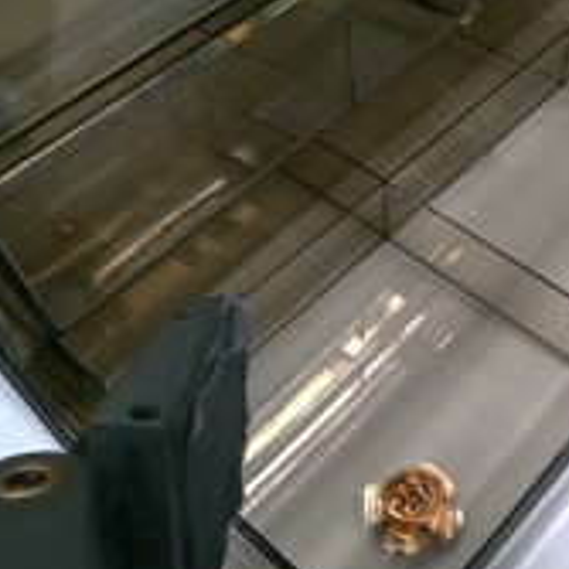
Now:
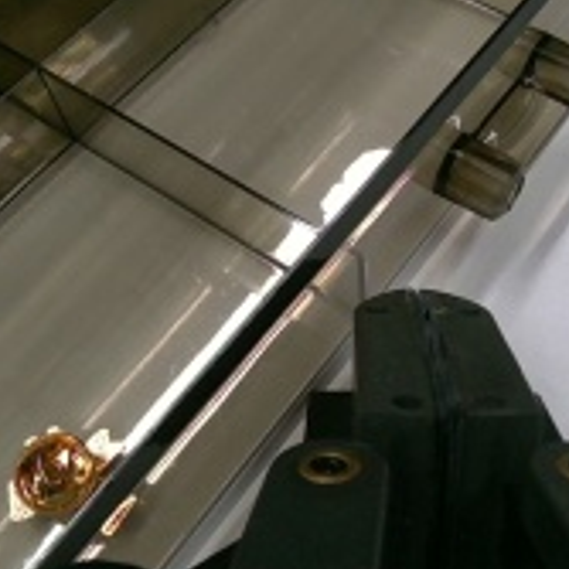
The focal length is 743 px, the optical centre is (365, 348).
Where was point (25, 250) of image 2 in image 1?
[349, 320]
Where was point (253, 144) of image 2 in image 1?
[528, 253]
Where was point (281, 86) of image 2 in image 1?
[546, 209]
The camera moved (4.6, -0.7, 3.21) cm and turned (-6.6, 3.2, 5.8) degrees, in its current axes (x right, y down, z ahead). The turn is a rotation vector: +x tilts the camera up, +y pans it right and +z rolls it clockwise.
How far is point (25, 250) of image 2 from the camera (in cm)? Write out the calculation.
In image 1: (349, 320)
Lens distortion: small
Corrected for the turn = (349, 320) rotated by (6.6, -3.2, -5.8) degrees = (300, 237)
Shift in x = 300 - 25 = 275 px
Pixels from centre = 300 - 365 = -65 px
Depth = (focal length * move right - pixels from centre * move ahead) / shift = (743 * 4.6 - (-65) * 3.21) / 275 = (3417.8 - (-208.65)) / 275 = 3626.45 / 275 = 13.2 cm
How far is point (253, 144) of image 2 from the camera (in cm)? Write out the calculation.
In image 1: (528, 253)
Lens distortion: small
Corrected for the turn = (528, 253) rotated by (6.6, -3.2, -5.8) degrees = (473, 152)
Shift in x = 473 - 253 = 220 px
Pixels from centre = 473 - 365 = 108 px
Depth = (focal length * move right - pixels from centre * move ahead) / shift = (743 * 4.6 - 108 * 3.21) / 220 = (3417.8 - 346.68) / 220 = 3071.12 / 220 = 14.0 cm
